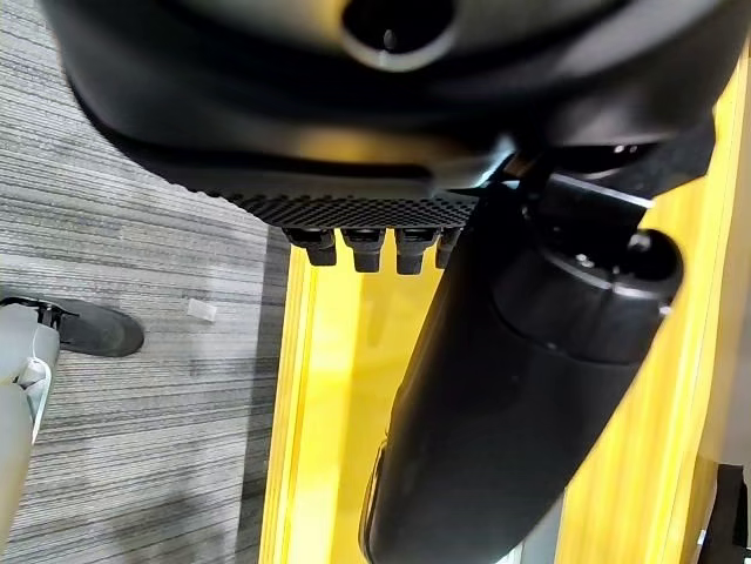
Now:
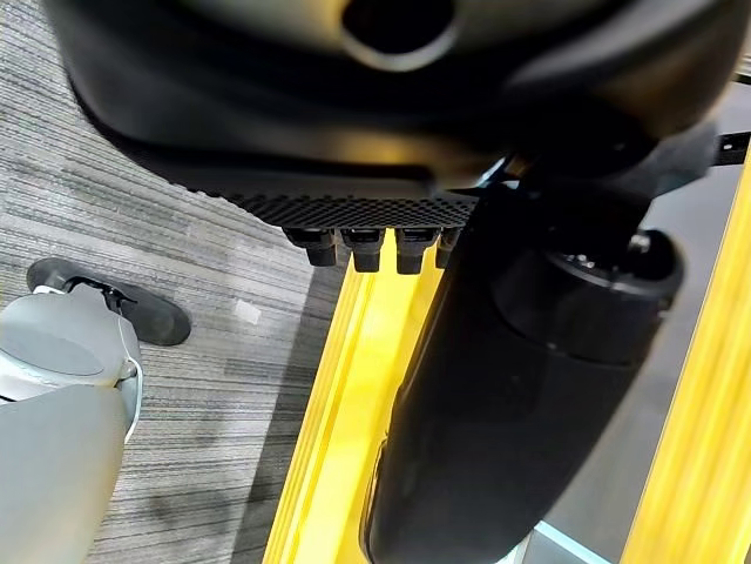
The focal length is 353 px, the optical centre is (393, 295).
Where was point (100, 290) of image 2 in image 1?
[35, 308]
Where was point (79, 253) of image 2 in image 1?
[9, 274]
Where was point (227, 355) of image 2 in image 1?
[188, 357]
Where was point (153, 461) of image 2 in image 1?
[133, 474]
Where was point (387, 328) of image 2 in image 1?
[347, 300]
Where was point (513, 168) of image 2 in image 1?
on the gripper
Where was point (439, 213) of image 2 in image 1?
on the gripper
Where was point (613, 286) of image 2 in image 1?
on the gripper
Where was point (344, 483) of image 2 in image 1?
[332, 461]
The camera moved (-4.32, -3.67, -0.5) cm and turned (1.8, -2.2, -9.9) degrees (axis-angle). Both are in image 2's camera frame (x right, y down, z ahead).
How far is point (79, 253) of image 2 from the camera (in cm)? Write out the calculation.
In image 1: (9, 274)
Lens distortion: too large to triangulate
Estimated depth ~ 45.2 cm
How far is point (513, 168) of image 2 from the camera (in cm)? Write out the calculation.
In image 1: it moves with the camera, so can't triangulate
Estimated depth ~ 6.1 cm
